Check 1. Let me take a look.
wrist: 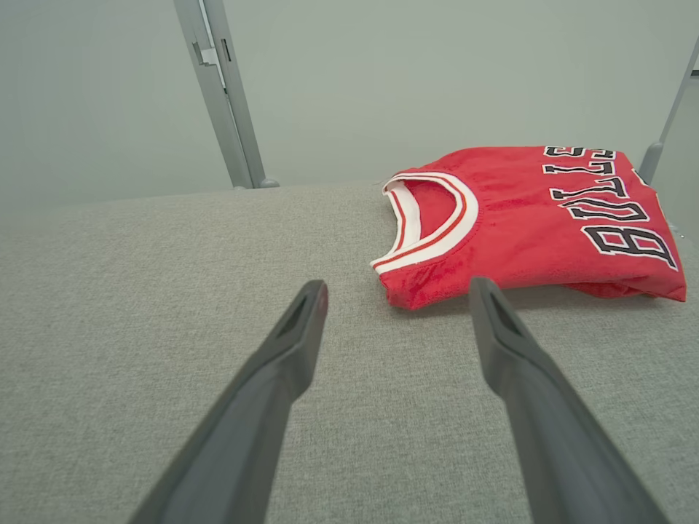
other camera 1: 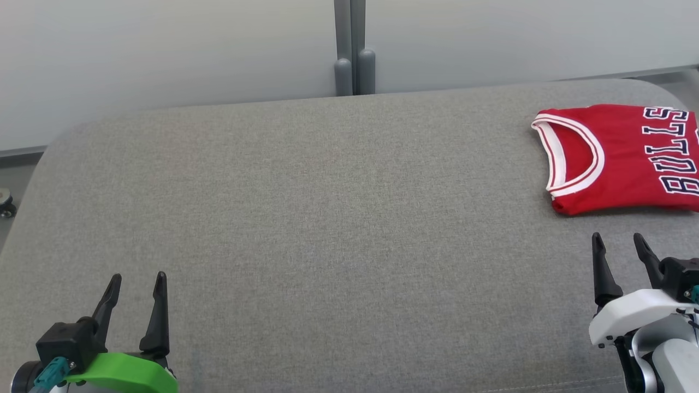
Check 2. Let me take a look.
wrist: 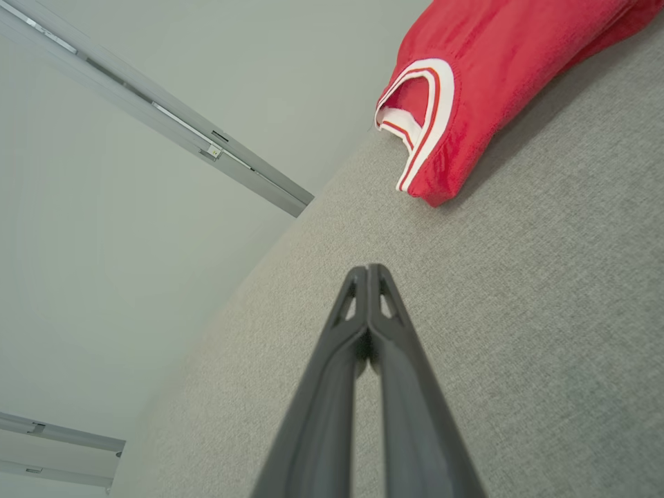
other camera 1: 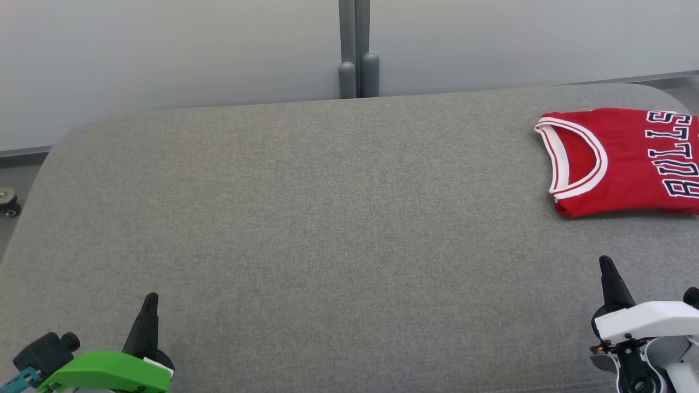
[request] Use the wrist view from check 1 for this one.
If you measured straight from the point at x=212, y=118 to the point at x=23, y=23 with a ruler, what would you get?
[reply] 30.9 centimetres
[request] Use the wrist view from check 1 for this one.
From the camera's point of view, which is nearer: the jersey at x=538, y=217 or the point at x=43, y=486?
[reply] the point at x=43, y=486
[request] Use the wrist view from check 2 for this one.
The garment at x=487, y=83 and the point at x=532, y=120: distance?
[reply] 4.0 centimetres
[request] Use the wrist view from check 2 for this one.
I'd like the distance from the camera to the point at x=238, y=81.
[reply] 60.5 centimetres
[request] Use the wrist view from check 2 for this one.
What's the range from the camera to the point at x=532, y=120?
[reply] 20.9 centimetres
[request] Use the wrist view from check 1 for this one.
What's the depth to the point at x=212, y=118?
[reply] 68.3 centimetres
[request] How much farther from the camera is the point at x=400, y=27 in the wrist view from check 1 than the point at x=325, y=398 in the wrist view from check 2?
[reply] 54.4 centimetres
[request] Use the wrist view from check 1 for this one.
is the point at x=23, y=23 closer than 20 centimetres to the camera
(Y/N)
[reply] N
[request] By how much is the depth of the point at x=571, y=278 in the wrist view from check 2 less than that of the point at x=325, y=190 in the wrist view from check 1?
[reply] 26.6 centimetres
